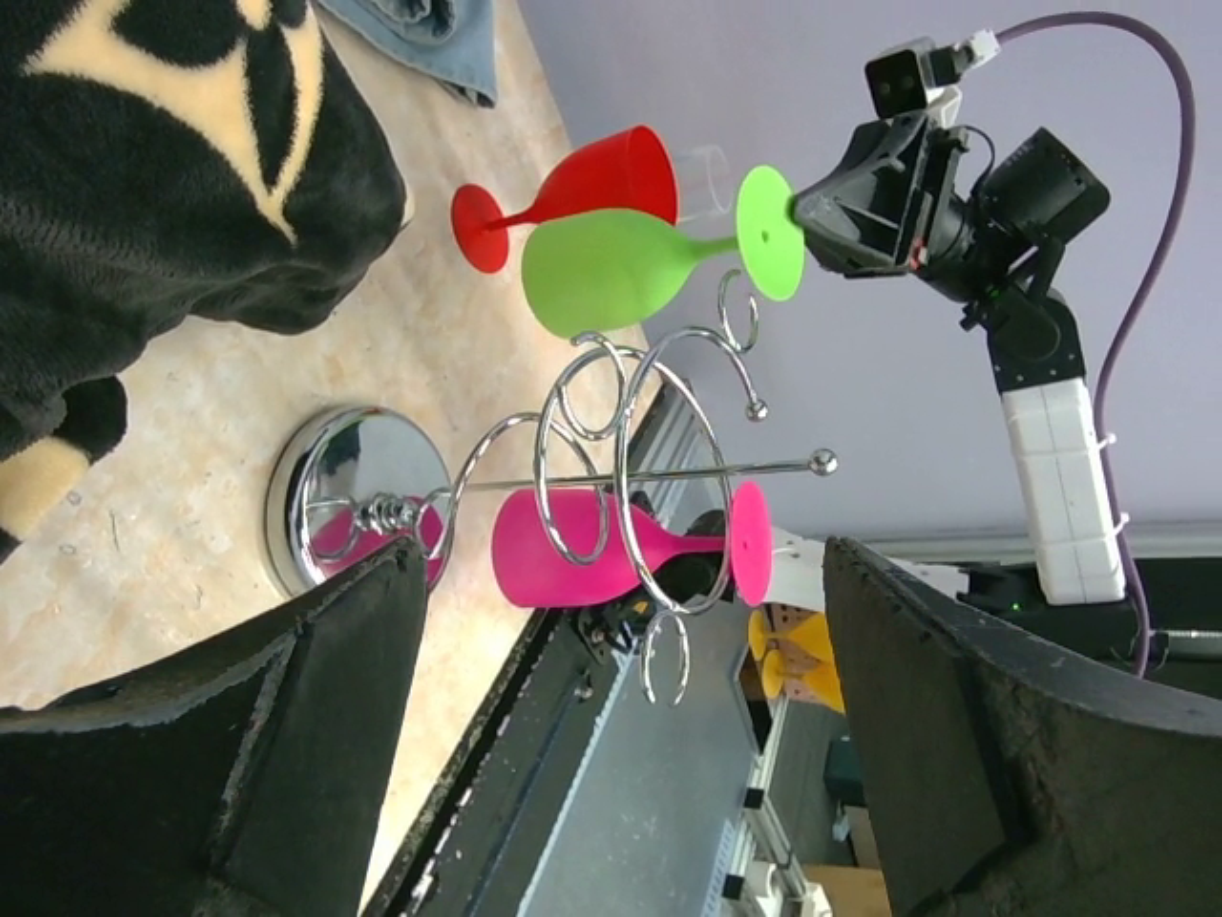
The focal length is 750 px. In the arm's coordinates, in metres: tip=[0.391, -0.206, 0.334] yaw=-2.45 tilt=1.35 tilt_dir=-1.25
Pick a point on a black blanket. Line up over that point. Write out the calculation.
Black blanket: at (197, 167)
Where the gripper would land: (2, 610)
Gap right in the picture ≈ -0.033 m, after correcting for the viewing angle (in raw pixels, the point is right of the landing spot)
Gap up in the picture ≈ 0.125 m
Picture right, in the arm's axes = (cos(yaw), sin(yaw)) = (cos(-2.45), sin(-2.45)) = (-0.770, -0.638)
Picture up, in the arm's axes = (-sin(yaw), cos(yaw)) = (0.638, -0.770)
Move = gap right × picture right + gap up × picture up = -0.033 × (-0.770, -0.638) + 0.125 × (0.638, -0.770) = (0.105, -0.075) m
New position = tip + move = (0.391, -0.206) + (0.105, -0.075) = (0.496, -0.281) m
Distance to move = √(0.105² + (-0.075)²) = 0.129 m
Lined up before moving (within 0.02 m)? 0.129 ≥ 0.02, so no
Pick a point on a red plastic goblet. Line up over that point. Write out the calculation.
Red plastic goblet: at (621, 170)
Where the gripper would land: (2, 610)
Gap right in the picture ≈ 0.260 m
Gap up in the picture ≈ 0.319 m
Picture right, in the arm's axes = (cos(yaw), sin(yaw)) = (cos(-2.45), sin(-2.45)) = (-0.770, -0.638)
Picture up, in the arm's axes = (-sin(yaw), cos(yaw)) = (0.638, -0.770)
Move = gap right × picture right + gap up × picture up = 0.260 × (-0.770, -0.638) + 0.319 × (0.638, -0.770) = (0.003, -0.412) m
New position = tip + move = (0.391, -0.206) + (0.003, -0.412) = (0.394, -0.618) m
Distance to move = √(0.003² + (-0.412)²) = 0.412 m
Lined up before moving (within 0.02 m)? 0.412 ≥ 0.02, so no
